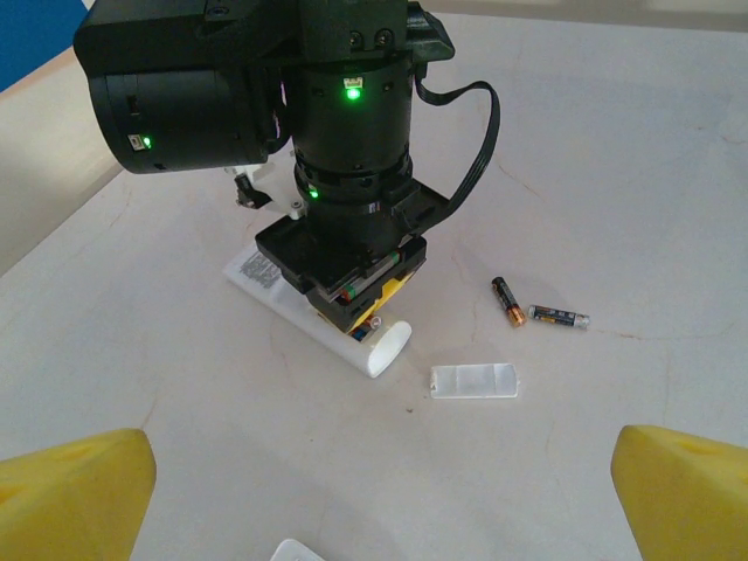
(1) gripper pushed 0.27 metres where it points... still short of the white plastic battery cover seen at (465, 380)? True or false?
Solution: False
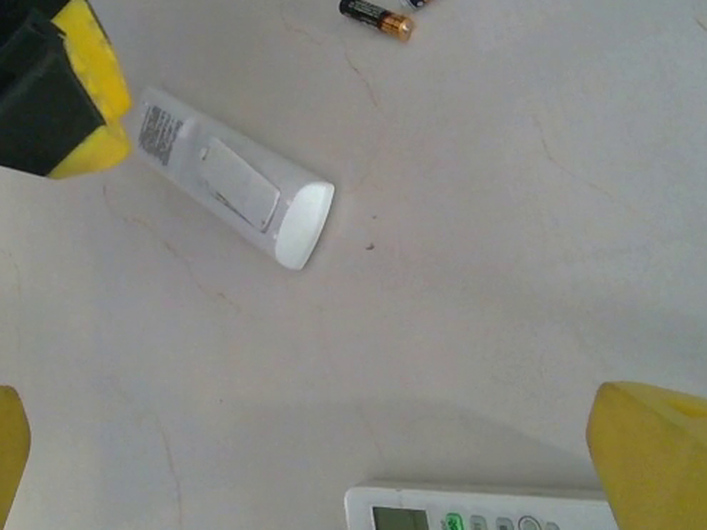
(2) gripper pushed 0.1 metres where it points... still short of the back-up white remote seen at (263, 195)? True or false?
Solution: True
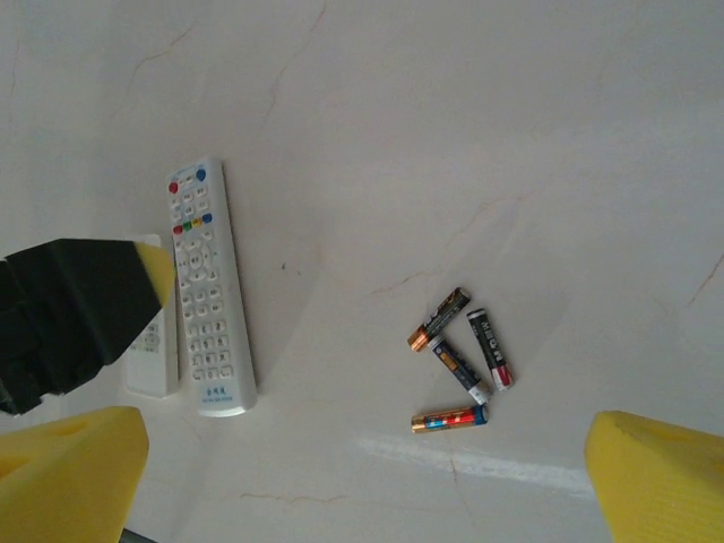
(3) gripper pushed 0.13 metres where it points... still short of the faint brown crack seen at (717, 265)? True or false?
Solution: False
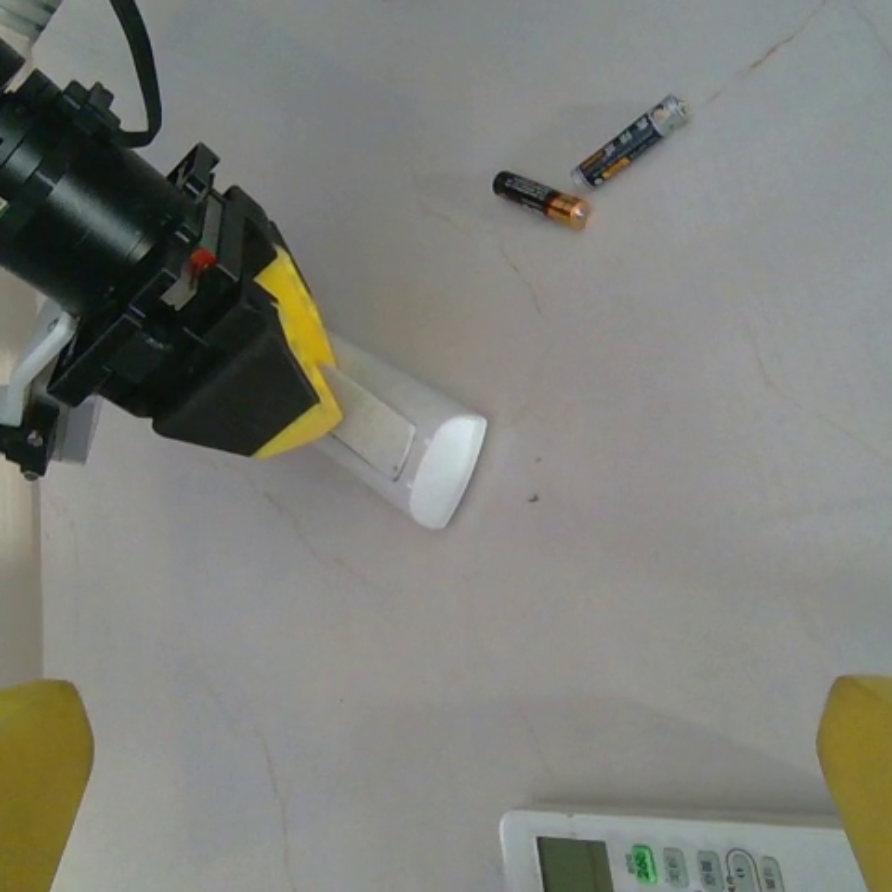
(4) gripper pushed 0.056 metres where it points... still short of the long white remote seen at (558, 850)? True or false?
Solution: True
